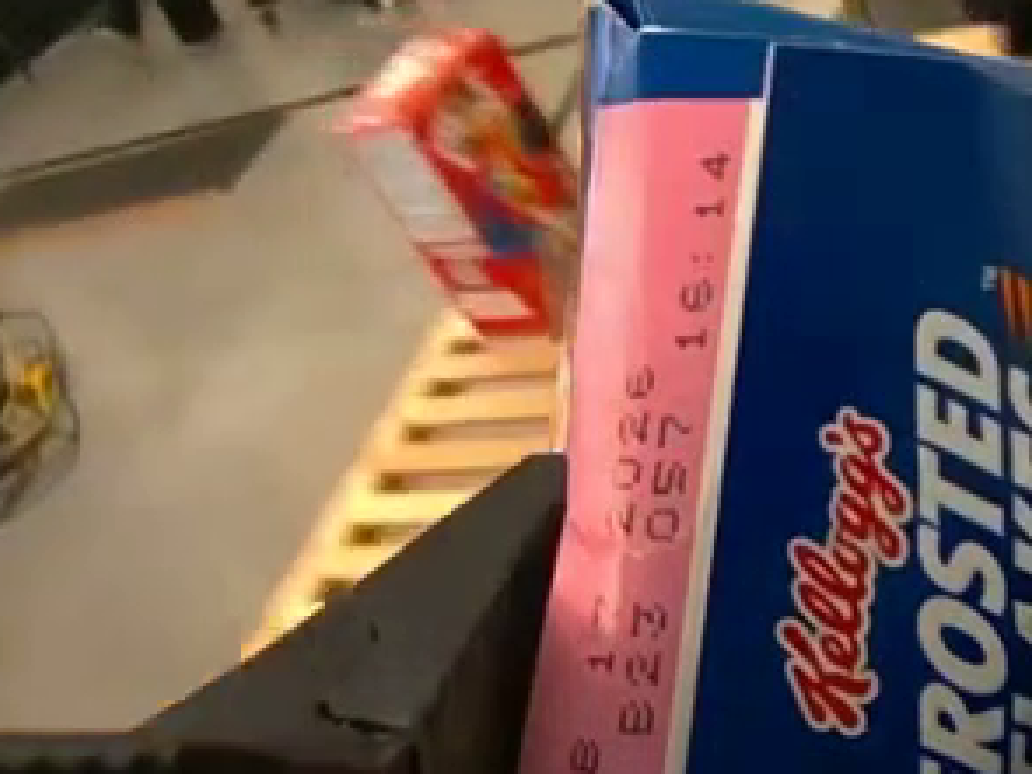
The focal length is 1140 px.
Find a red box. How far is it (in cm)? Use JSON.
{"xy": [449, 134], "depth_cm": 46.5}
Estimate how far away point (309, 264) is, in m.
2.981
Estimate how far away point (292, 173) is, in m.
3.483
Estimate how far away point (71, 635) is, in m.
2.195
